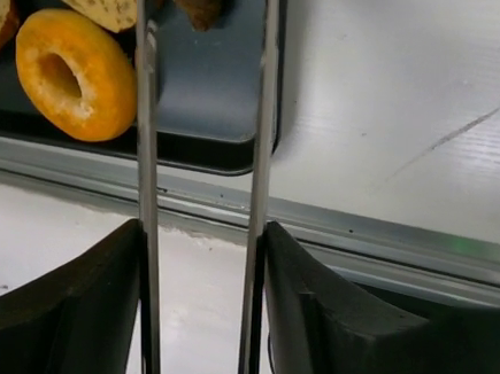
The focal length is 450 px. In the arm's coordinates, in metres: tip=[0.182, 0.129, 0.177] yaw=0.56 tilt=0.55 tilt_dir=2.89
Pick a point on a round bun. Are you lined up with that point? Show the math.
Round bun: pixel (76, 73)
Where the gripper would land: (315, 90)
Offset right in the picture ~ -0.152 m
Offset up in the picture ~ 0.006 m
Picture right, in the arm's axes = (cos(yaw), sin(yaw)) = (cos(0.56), sin(0.56)) = (0.847, 0.531)
Picture up, in the arm's axes = (-sin(yaw), cos(yaw)) = (-0.531, 0.847)
Move = offset right * picture right + offset up * picture up = -0.152 * (0.847, 0.531) + 0.006 * (-0.531, 0.847) = (-0.132, -0.076) m
New position = tip + move = (0.182, 0.129) + (-0.132, -0.076) = (0.050, 0.053) m
Length of the move = sqrt((-0.132)**2 + (-0.076)**2) = 0.152 m
Lined up (within 0.02 m)? 0.152 >= 0.02, so no
